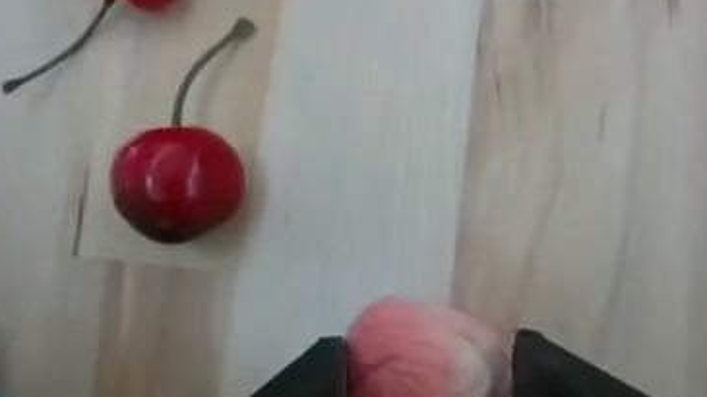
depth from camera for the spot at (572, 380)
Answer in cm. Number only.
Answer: 8.2
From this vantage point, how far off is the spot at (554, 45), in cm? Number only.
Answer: 12.9
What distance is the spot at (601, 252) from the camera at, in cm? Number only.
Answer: 11.7
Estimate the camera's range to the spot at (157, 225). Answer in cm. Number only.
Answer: 11.8
